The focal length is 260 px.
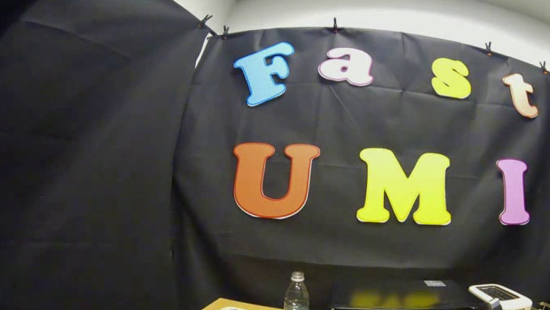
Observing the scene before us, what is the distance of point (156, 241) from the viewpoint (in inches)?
30.52

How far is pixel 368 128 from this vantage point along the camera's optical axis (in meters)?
0.896

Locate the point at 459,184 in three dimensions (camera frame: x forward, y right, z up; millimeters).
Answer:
(727, 632, -88)

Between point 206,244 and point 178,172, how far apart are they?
309mm

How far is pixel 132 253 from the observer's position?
68.2 centimetres

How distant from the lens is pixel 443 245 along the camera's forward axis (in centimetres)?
66.0

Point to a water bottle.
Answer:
[296,308]

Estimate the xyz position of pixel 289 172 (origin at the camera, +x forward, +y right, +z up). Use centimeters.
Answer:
(88.0, 4.9, -6.7)

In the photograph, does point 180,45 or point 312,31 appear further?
point 312,31

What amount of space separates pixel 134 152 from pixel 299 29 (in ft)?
2.977

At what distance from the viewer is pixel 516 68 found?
0.799m

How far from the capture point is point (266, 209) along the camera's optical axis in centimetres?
84.4

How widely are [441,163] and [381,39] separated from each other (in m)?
0.696

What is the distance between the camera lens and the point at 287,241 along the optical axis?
2.594 ft

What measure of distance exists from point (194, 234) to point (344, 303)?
66.1 centimetres

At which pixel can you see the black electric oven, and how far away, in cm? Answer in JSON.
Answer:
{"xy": [386, 300], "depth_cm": 35.9}

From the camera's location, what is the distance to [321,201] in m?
0.821

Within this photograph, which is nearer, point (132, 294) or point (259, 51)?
point (132, 294)
